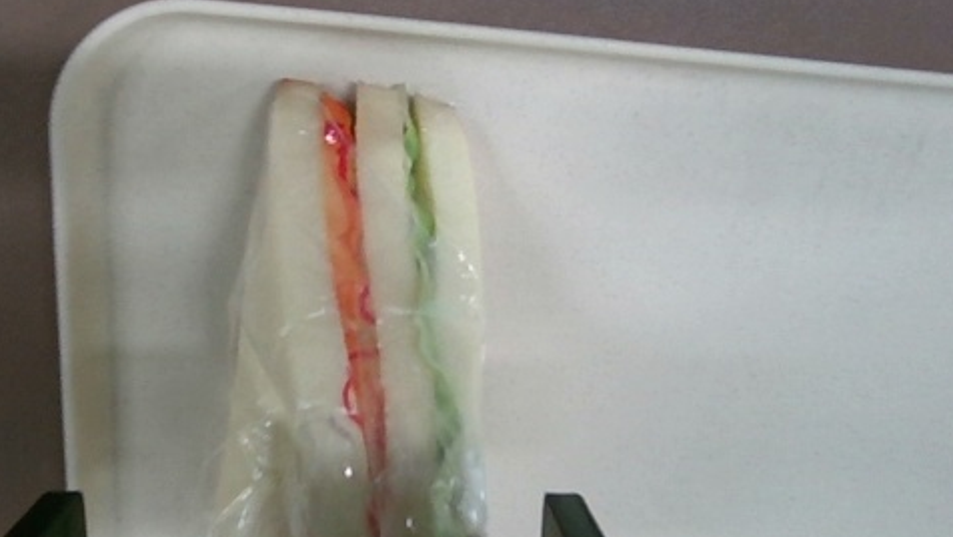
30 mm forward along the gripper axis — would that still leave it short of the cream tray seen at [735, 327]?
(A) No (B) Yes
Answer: B
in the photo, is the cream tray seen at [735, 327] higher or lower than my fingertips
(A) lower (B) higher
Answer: B
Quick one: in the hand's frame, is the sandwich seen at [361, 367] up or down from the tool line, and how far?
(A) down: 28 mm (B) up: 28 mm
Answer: B
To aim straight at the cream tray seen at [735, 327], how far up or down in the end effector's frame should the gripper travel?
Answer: Up: 20 mm
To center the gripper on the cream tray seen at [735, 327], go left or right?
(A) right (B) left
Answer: A
